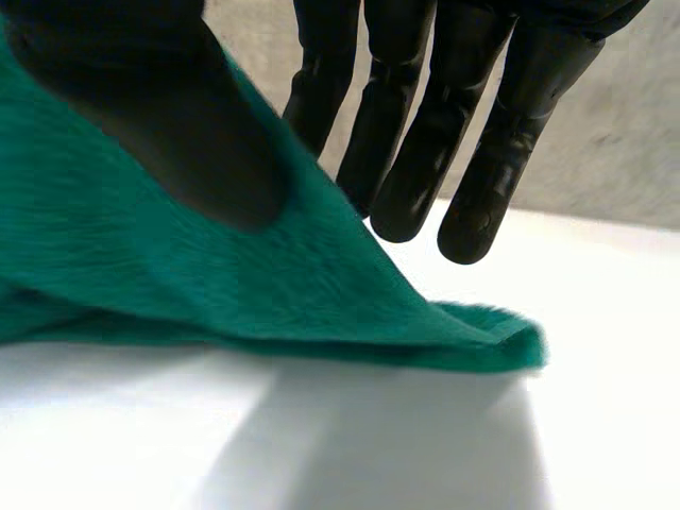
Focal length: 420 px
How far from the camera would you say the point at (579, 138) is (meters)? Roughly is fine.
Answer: Roughly 0.56m from the viewpoint.
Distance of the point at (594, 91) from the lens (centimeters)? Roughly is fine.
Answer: About 54cm from the camera.
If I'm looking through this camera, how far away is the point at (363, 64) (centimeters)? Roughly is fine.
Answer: Depth: 62cm.
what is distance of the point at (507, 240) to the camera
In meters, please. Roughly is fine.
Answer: Maybe 0.48m.
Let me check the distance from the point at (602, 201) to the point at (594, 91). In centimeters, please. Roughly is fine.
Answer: Roughly 15cm in a straight line.
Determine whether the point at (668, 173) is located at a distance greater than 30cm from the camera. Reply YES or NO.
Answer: YES
